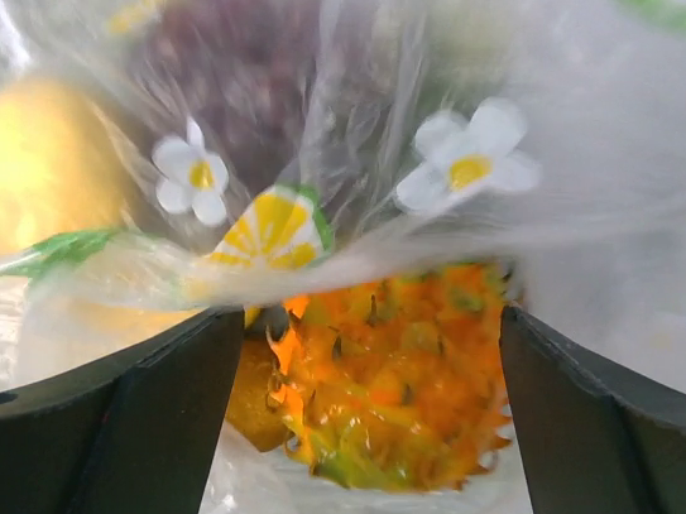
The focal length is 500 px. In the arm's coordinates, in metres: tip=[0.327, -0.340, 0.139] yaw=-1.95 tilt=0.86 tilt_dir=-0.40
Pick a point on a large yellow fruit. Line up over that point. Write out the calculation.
Large yellow fruit: pixel (58, 179)
Where the gripper would land: (371, 306)
Gap right in the image: about -0.122 m
Gap up in the image: about 0.045 m
Image right, in the arm's axes = (cos(yaw), sin(yaw)) = (cos(-1.95), sin(-1.95)) = (-0.370, -0.929)
Image up, in the arm's axes = (-sin(yaw), cos(yaw)) = (0.929, -0.370)
Move = gap right * image right + gap up * image up = -0.122 * (-0.370, -0.929) + 0.045 * (0.929, -0.370) = (0.087, 0.097) m
New position = tip + move = (0.327, -0.340) + (0.087, 0.097) = (0.414, -0.243) m
Distance to move = sqrt(0.087^2 + 0.097^2) = 0.130 m
Lined up already (within 0.02 m)? 0.130 >= 0.02, so no
